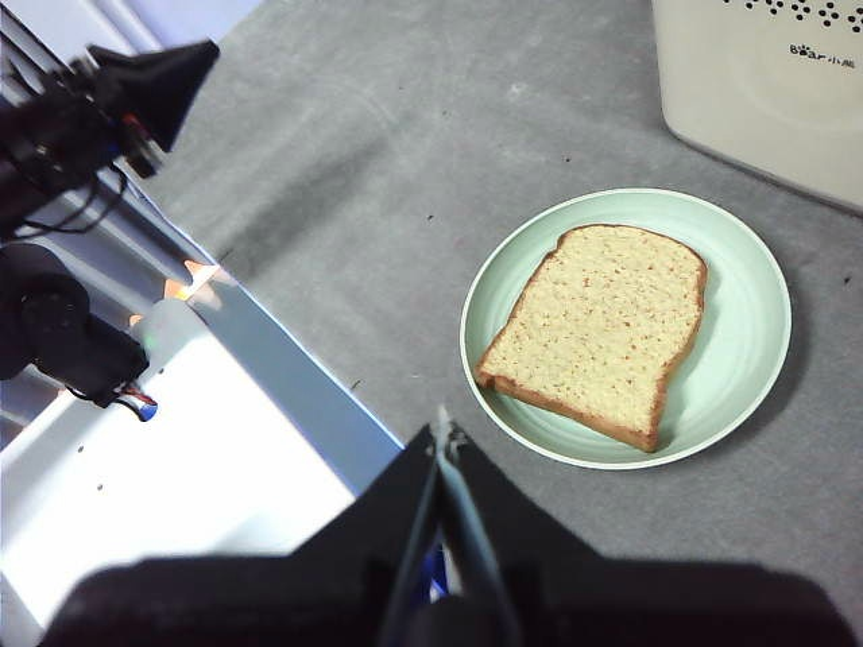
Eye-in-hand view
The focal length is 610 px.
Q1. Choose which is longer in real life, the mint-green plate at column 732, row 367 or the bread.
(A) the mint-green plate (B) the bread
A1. (A)

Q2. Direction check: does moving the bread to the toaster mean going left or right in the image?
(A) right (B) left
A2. (A)

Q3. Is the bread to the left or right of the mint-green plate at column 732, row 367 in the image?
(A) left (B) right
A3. (A)

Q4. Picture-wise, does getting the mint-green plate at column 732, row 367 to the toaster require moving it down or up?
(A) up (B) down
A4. (A)

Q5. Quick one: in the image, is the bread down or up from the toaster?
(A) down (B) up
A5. (A)

